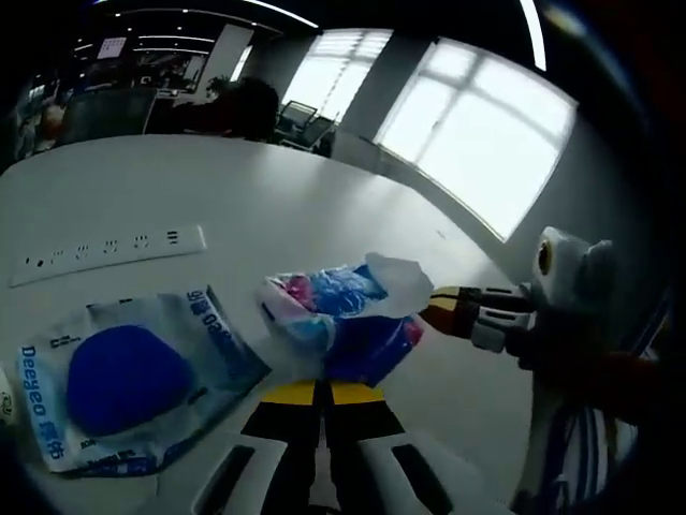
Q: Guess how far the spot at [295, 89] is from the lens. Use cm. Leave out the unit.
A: 297.5
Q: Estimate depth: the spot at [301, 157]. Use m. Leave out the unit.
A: 0.662
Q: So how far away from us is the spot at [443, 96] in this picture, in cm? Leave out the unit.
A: 156.9
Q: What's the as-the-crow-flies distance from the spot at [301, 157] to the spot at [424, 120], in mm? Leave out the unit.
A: 1777
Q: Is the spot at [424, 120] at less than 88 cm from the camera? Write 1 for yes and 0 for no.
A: 0
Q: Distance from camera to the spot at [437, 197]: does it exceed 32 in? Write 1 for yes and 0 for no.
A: 1
